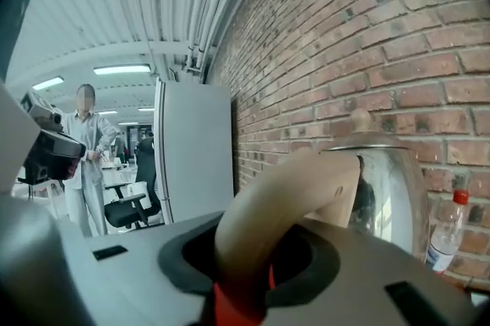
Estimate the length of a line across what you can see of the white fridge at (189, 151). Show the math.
True size ≈ 53.7 cm
Edges: (154, 152), (231, 150)
Size in pixels = √((231 − 154)² + (152 − 150)²) = 77 px
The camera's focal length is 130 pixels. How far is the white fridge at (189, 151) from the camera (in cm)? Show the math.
Depth = focal length × true size / size in pixels = 130 × 53.7 / 77 = 90.7 cm
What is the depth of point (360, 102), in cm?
26.0
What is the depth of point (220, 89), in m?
0.907
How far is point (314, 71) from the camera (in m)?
0.372
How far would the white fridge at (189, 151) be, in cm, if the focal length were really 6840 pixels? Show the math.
Depth = focal length × true size / size in pixels = 6840 × 53.7 / 77 = 4770.2 cm
